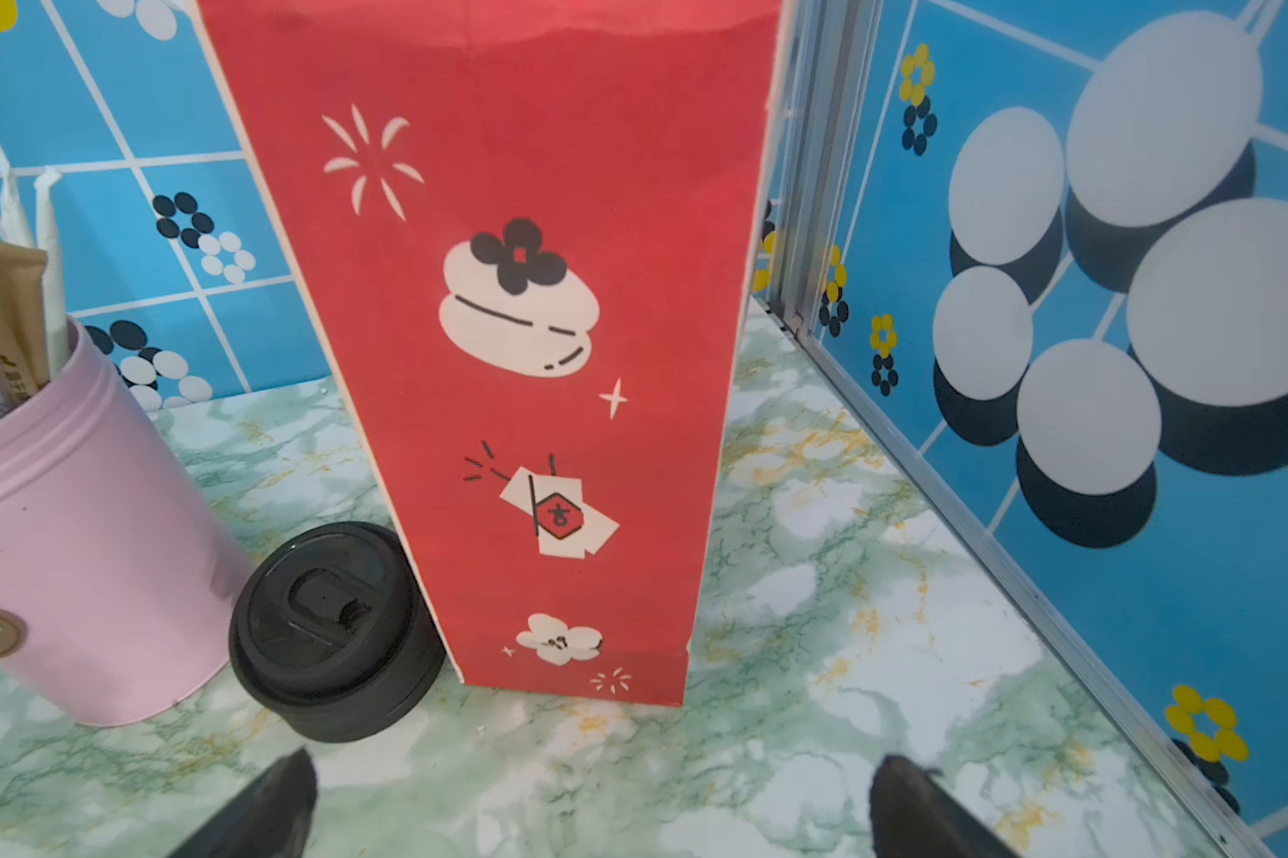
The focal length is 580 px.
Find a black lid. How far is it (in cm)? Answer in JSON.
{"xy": [338, 653], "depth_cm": 24.8}
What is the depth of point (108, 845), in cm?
24.2
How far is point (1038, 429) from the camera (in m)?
0.341
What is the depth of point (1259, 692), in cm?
25.5
